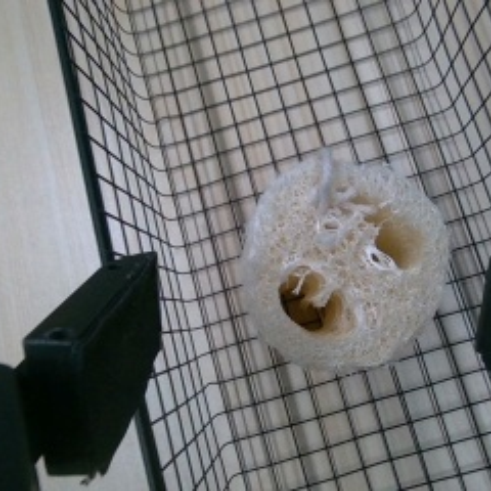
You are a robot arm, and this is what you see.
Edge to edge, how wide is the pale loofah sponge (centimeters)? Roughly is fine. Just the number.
6

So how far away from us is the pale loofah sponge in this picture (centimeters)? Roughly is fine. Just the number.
13

